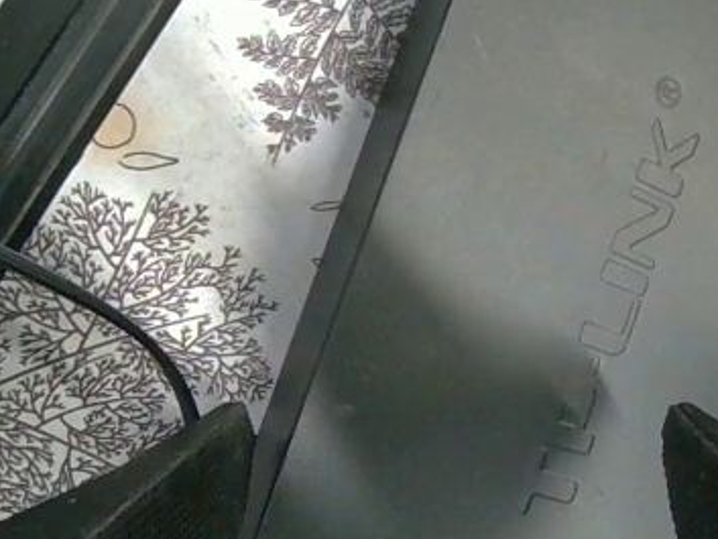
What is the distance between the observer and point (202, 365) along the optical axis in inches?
6.50

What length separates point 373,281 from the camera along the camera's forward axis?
0.474 feet

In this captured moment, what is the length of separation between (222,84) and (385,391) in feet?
0.207

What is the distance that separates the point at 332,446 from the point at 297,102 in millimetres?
64

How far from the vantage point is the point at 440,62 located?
0.475ft

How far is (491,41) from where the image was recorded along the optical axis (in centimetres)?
14.6

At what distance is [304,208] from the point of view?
6.62 inches

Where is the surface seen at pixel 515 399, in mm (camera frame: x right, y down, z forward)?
(28, 23, 152)

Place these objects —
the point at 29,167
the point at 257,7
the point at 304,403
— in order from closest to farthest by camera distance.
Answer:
the point at 29,167 → the point at 304,403 → the point at 257,7

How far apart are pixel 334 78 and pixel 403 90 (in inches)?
0.81

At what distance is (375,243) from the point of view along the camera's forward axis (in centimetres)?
14.4

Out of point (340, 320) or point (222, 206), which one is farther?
point (222, 206)

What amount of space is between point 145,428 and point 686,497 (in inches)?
3.75

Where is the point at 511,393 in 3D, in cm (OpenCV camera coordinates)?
(2.7, 2.2, 15.2)

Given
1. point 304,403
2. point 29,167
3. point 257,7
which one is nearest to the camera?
point 29,167

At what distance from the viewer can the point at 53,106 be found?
0.123m

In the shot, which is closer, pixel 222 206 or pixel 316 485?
pixel 316 485

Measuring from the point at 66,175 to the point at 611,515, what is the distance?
0.376ft

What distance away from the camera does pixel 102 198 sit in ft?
0.523

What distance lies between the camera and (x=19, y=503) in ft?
0.522

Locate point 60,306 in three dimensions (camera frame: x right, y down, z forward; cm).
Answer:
(-5.1, 0.7, 15.9)

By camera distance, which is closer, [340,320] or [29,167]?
[29,167]

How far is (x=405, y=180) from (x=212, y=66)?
44mm
